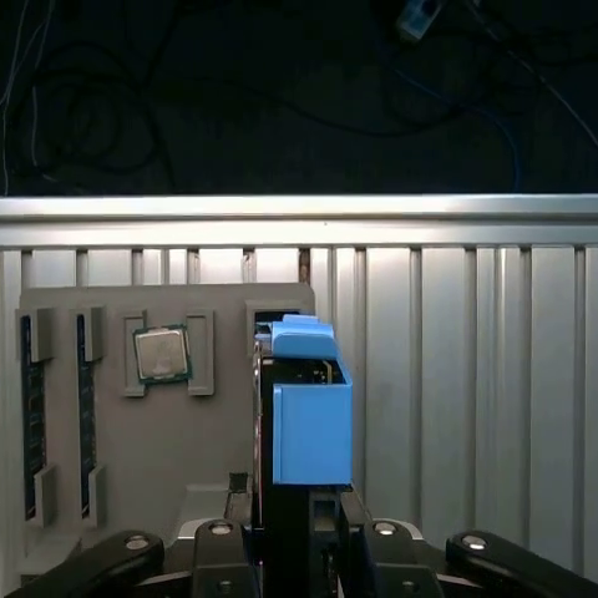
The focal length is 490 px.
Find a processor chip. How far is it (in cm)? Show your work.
Position in the image: (161, 348)
Edges: (159, 326), (165, 381)
Size in the image = √((165 - 159)² + (381 - 326)²) = 55 px
Real size ≈ 3.7 cm
Depth = focal length × real size / size in the image = 490 × 3.7 / 55 = 33.0 cm
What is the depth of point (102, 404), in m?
0.344
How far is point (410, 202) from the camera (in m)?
0.350
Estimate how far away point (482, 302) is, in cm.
35.4
